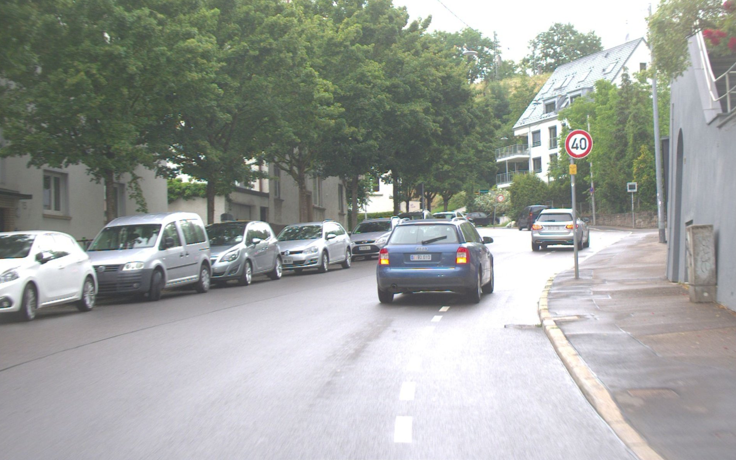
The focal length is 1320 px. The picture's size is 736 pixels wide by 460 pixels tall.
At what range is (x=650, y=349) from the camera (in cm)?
1360

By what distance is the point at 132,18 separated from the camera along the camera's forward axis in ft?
95.1

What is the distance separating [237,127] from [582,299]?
1941cm

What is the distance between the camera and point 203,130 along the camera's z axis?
3641 centimetres

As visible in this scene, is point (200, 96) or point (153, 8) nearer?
point (153, 8)

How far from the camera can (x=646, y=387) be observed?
10.9 meters

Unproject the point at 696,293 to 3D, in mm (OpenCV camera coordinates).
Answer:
(5389, 1035, 21689)

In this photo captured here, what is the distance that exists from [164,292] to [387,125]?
26542 millimetres

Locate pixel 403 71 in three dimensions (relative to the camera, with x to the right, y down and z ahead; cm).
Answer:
(143, -629, 5266)

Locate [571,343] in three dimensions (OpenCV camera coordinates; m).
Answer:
(2.27, 1.26, 14.82)

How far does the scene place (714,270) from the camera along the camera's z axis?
61.8 ft

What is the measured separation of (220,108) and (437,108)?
23950mm

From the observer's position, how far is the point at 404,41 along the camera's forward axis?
175 feet

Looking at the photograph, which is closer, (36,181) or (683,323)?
(683,323)

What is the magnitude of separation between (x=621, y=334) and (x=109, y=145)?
1776cm

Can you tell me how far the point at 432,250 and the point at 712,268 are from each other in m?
4.51

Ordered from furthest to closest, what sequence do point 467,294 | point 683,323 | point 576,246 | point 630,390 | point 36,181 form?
point 576,246, point 36,181, point 467,294, point 683,323, point 630,390

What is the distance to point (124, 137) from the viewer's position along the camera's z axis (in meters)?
29.7

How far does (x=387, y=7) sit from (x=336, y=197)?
12.3 metres

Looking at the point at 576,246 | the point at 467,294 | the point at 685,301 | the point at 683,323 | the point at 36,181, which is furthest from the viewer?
the point at 576,246

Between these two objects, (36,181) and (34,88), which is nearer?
(34,88)

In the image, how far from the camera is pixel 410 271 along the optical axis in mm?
21191

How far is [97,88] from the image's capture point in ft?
98.3
